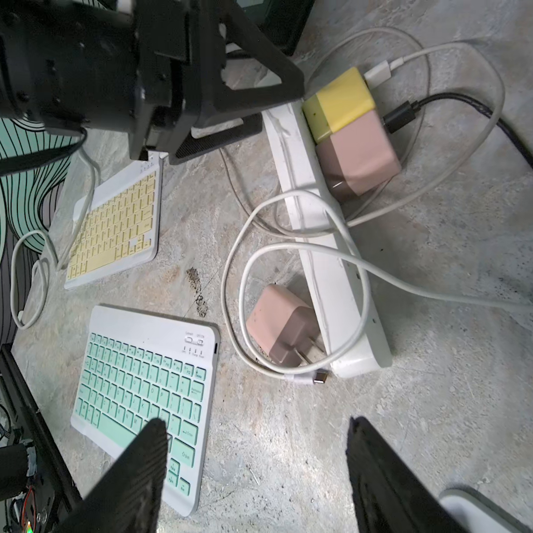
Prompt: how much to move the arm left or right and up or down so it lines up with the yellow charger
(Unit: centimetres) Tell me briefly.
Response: The offset is 6.3 centimeters right and 8.9 centimeters up.

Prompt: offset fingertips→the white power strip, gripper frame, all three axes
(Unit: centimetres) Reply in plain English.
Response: 4.7 centimeters right, 0.3 centimeters up and 9.0 centimeters forward, relative to the hand.

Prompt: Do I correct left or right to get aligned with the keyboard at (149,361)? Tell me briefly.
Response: Easy: left.

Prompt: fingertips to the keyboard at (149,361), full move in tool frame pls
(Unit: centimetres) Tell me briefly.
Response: It's 11.2 centimeters left, 14.7 centimeters down and 18.4 centimeters forward.

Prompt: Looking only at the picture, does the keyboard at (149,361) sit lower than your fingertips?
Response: No.

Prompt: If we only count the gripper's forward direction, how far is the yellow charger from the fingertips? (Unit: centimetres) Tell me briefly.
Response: Something like 17.7 centimeters.

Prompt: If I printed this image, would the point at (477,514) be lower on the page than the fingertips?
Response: Yes.

